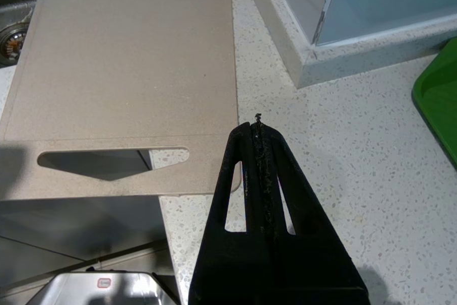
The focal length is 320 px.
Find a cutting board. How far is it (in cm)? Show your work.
Pixel: (125, 79)
Edge pixels: (12, 81), (235, 81)
Apparent size = 235 − 12 = 223 px
Physical size ≈ 26.2 cm
Depth = focal length × physical size ÷ apparent size = 320 × 26.2 ÷ 223 = 37.6 cm
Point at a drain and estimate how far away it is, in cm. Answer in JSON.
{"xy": [6, 45], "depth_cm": 66.8}
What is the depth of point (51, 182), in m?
0.31
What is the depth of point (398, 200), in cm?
31.7
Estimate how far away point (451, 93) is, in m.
0.37
